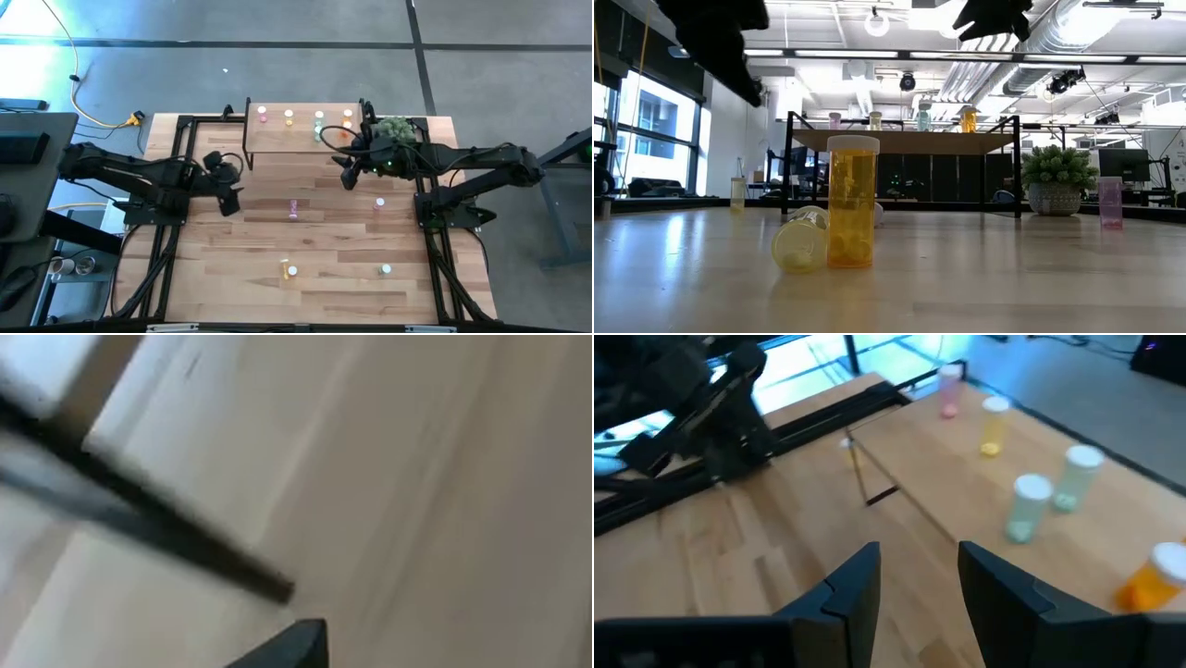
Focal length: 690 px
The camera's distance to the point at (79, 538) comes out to 34 cm.
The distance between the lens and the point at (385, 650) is 27 cm.
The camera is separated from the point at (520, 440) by 28 cm.
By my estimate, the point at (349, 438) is 31 cm from the camera.
